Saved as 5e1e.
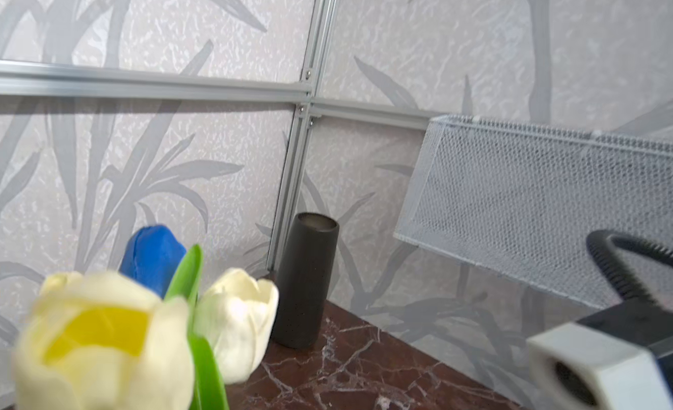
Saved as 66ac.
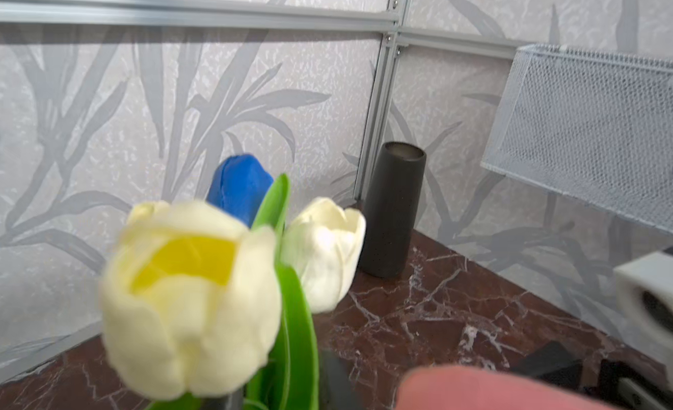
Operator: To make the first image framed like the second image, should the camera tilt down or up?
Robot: Down
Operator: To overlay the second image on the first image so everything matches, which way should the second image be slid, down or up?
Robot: Down
